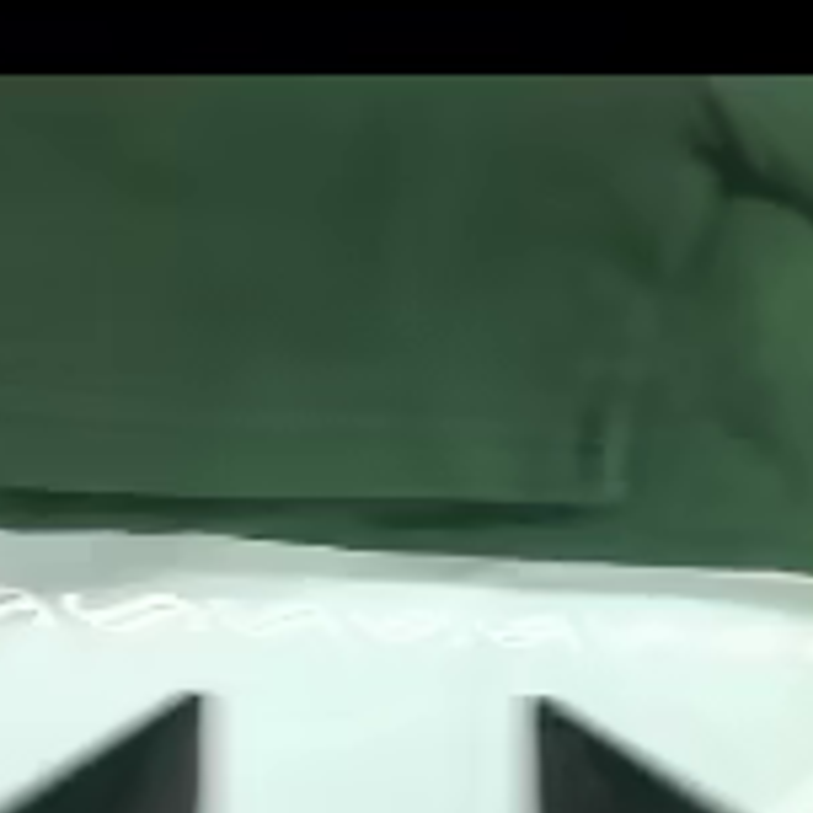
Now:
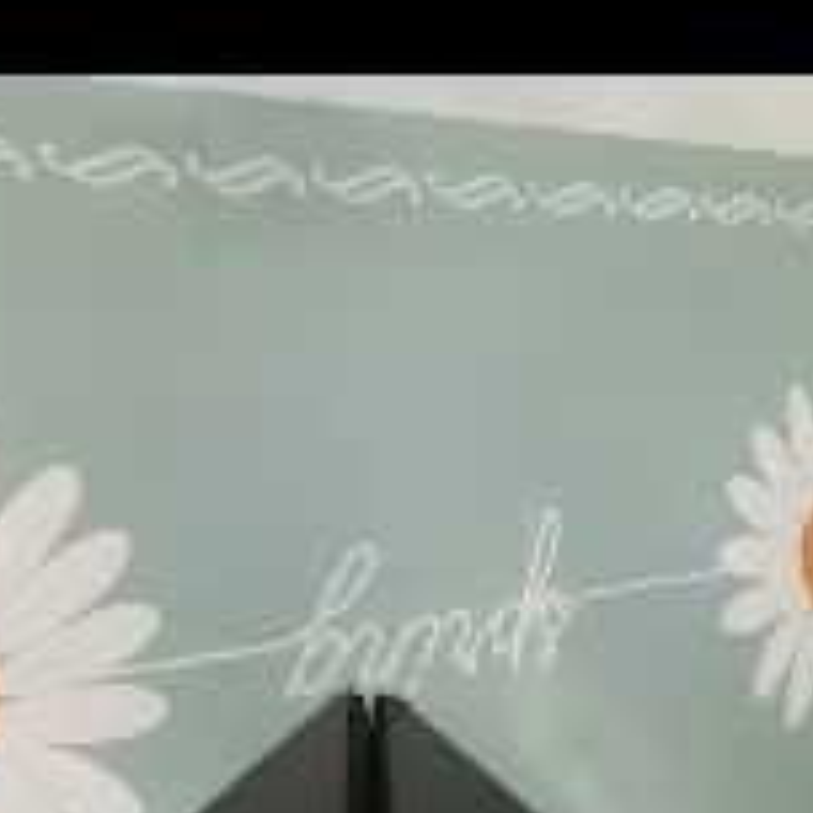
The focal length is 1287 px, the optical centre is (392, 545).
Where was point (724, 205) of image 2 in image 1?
out of view
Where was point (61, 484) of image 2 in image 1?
out of view
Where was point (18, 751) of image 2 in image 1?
out of view
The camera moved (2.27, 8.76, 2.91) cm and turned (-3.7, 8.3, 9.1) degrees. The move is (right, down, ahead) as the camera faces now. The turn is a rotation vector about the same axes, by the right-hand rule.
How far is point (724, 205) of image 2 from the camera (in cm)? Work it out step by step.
Match in image 1: out of view, so can't triangulate
Depth by eye: about 40.2 cm
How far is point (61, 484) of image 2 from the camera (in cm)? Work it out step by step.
Match in image 1: out of view, so can't triangulate
Depth by eye: about 28.8 cm
